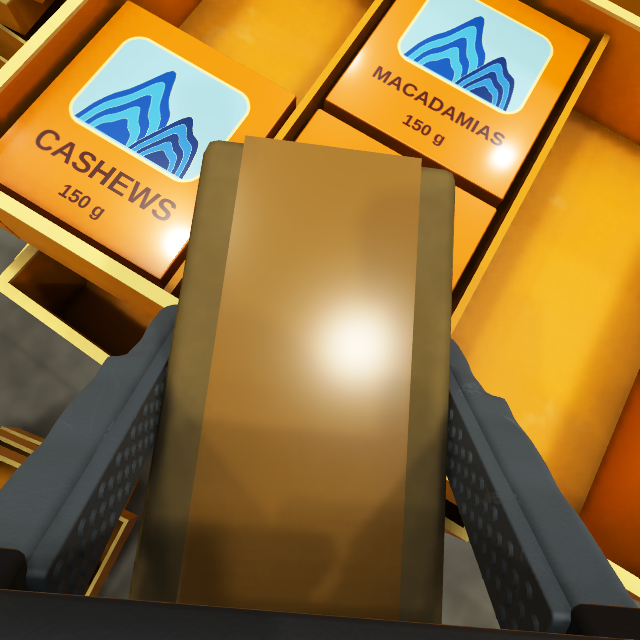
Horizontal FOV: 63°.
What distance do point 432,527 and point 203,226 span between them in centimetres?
9.1

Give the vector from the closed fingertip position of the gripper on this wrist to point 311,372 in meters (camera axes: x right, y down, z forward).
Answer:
(0.002, 0.005, -0.043)

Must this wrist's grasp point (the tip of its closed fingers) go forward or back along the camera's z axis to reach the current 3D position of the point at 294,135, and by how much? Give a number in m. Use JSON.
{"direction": "forward", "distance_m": 0.123}

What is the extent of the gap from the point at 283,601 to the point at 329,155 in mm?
109

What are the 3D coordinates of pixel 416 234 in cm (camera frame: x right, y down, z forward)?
(2.5, -2.2, 13.6)

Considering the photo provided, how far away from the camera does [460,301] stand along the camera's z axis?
260 mm

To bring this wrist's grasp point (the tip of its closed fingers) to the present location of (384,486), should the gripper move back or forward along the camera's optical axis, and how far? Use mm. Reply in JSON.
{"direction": "back", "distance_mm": 48}

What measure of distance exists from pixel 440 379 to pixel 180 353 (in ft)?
0.208

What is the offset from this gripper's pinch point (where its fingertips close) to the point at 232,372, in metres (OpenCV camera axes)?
(-0.017, 0.005, -0.045)

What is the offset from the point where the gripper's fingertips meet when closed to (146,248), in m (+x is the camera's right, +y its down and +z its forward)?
(-0.081, -0.043, 0.087)

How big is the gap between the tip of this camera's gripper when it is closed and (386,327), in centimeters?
4.4

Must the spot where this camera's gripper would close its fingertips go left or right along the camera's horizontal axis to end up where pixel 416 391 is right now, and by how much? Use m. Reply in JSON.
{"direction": "right", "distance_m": 0.027}

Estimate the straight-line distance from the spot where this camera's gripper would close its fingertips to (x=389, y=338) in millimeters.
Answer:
45

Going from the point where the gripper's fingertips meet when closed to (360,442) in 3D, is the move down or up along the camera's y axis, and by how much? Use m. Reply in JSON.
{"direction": "down", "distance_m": 0.021}

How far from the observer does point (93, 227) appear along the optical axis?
10.08 inches

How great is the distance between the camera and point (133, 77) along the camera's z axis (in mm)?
280

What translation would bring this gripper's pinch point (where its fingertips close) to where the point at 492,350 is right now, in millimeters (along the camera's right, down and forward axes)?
(109, 11, 149)

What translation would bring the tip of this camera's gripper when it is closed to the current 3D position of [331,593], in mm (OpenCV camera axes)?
(6, 52, -55)

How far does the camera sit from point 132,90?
0.278m

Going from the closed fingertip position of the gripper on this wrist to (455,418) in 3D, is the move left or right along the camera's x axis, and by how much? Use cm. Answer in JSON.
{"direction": "right", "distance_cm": 3.7}
